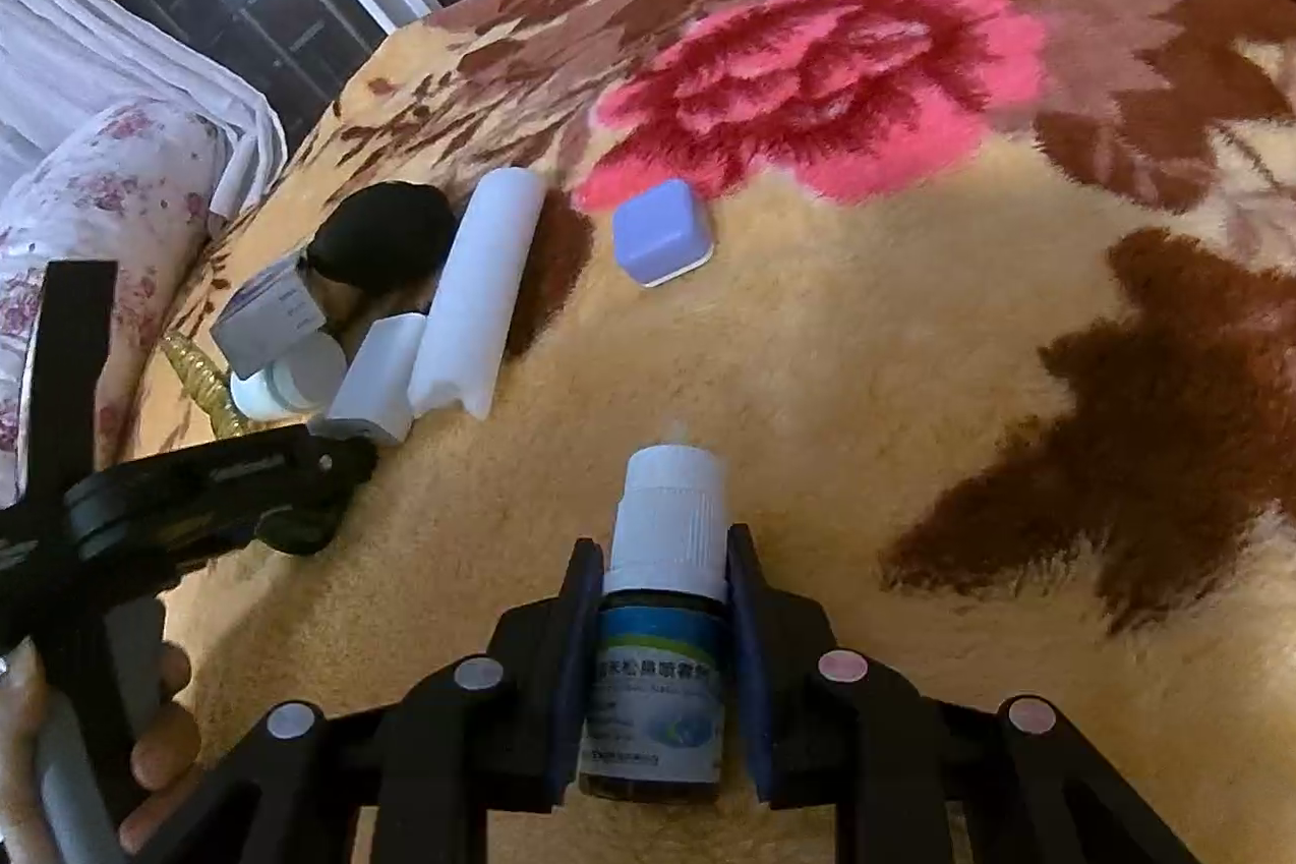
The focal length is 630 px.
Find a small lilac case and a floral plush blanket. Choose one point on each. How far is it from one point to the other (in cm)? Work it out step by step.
Small lilac case: pixel (660, 233), depth: about 20.0 cm
Floral plush blanket: pixel (1065, 409), depth: about 10.6 cm
Difference across the image: about 9.8 cm
Depth difference = 20.0 - 10.6 = 9.4 cm
Total distance = sqrt(difference across the image^2 + depth difference^2) = sqrt(9.8^2 + 9.4^2) = 13.6 cm
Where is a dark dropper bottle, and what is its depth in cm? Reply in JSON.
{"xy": [663, 633], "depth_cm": 9.7}
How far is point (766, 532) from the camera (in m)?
0.124
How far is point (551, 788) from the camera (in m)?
0.065
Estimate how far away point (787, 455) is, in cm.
13.5
